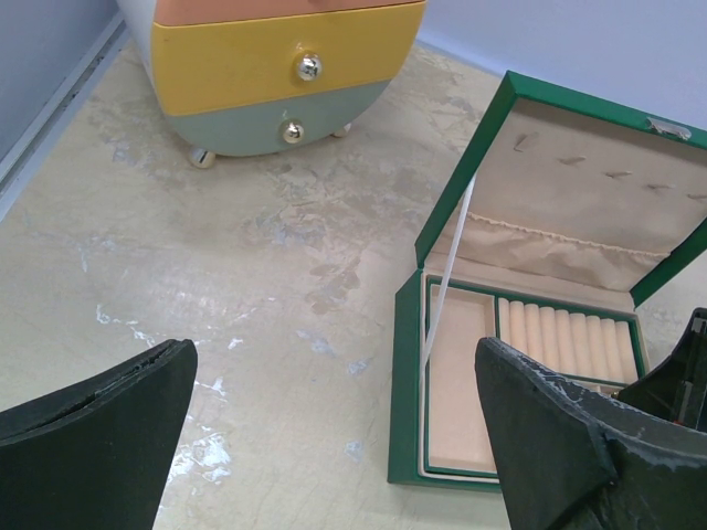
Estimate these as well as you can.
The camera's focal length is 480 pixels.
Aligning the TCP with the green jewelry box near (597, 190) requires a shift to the right.
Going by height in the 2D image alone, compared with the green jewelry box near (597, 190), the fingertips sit lower.
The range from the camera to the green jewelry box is 37.1 centimetres.
